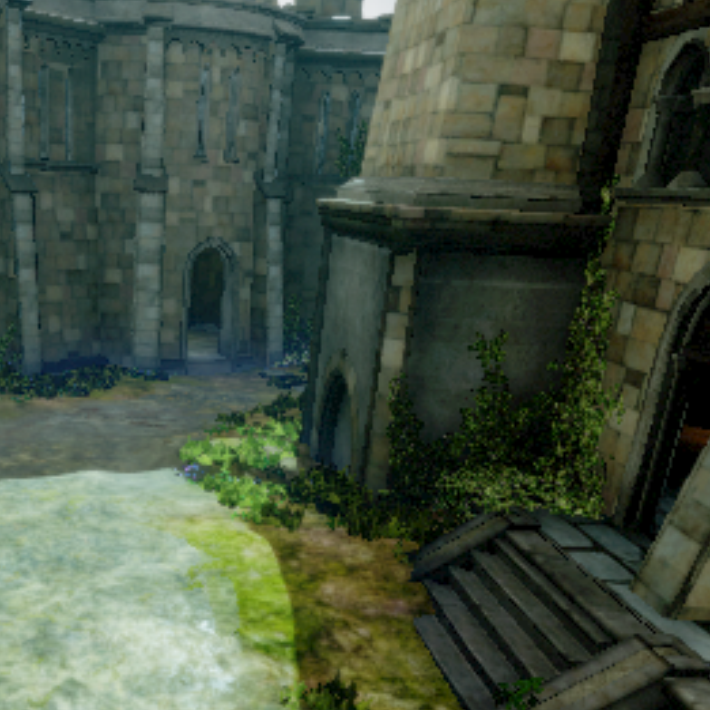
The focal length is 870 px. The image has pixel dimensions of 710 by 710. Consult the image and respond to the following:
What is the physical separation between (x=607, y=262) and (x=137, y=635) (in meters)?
8.96

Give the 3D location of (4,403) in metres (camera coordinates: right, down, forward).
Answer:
(-8.92, 1.15, 21.20)

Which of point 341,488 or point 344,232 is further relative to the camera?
point 344,232

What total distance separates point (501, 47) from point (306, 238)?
56.6ft

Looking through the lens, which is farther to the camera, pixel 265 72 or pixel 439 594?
pixel 265 72

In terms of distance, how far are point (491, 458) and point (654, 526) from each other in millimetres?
2689

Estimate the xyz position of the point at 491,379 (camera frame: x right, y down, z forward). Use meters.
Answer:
(2.02, 0.50, 14.75)

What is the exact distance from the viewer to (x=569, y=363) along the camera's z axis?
580 inches

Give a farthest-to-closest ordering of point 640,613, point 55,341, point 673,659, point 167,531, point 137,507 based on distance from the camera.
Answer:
point 55,341
point 137,507
point 167,531
point 640,613
point 673,659

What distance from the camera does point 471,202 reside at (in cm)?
1409

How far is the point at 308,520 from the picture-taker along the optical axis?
46.5ft

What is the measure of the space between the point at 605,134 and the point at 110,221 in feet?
54.5

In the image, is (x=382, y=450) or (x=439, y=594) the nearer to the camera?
(x=439, y=594)

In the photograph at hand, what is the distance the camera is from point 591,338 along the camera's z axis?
1417 centimetres

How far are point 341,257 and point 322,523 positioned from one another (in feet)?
18.4

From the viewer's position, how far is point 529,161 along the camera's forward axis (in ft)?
47.7

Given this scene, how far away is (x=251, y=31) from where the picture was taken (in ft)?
90.7

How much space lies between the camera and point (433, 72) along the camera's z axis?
49.0ft

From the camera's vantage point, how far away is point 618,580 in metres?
11.1

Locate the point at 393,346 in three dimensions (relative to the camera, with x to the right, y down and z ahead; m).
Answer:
(0.49, -0.04, 14.40)

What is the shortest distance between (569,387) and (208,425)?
8749 millimetres

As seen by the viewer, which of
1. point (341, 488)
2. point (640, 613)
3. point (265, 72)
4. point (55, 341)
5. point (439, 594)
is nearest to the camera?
point (640, 613)

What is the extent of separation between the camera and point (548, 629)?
10346 mm
